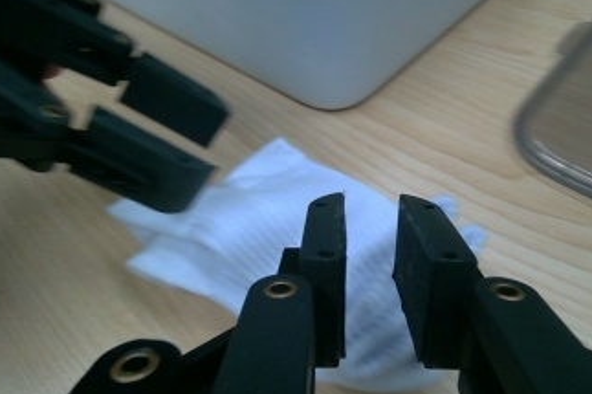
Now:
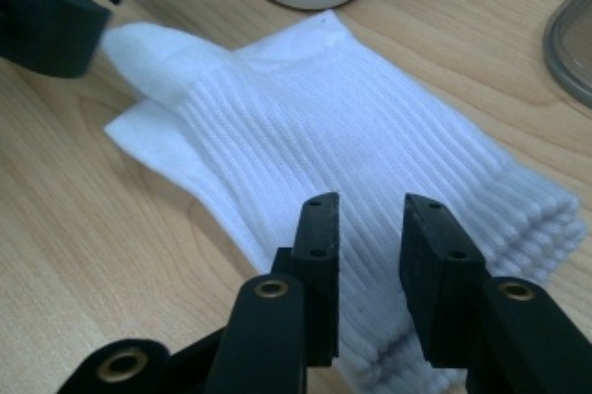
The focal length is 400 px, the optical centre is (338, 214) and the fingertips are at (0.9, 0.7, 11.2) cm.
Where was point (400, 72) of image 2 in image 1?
[405, 157]
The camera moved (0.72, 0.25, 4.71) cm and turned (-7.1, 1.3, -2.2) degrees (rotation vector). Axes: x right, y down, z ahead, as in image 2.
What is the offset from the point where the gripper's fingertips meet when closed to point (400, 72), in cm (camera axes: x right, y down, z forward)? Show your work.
Match in image 1: (405, 157)
Lens distortion: small
With the camera's turn undone = (405, 157) rotated by (7.1, -1.3, 2.2) degrees = (400, 108)
Disparity in y = 108 − 72 = 36 px
Pixels from centre = 108 − 214 = -106 px
Depth = (focal length × move down − pixels from centre × move ahead) / disparity = (400 × 0.25 − (-106) × 4.71) / 36 = (100 − (-499.26)) / 36 = 599.26 / 36 = 16.6 cm
Right of the camera = (x − centre x) × depth / focal length = (400 − 338) × 16.6 / 400 = 2.6 cm
Down from the camera = (y − centre y) × depth / focal length = (72 − 214) × 16.6 / 400 = -5.9 cm
From the fingertips = (right, down, depth) − fingertips = (2.6, -5.9, 16.6) − (0.9, 0.7, 11.2) = (1.7, -6.6, 5.4) cm
Would the fingertips close on that exact spot? no
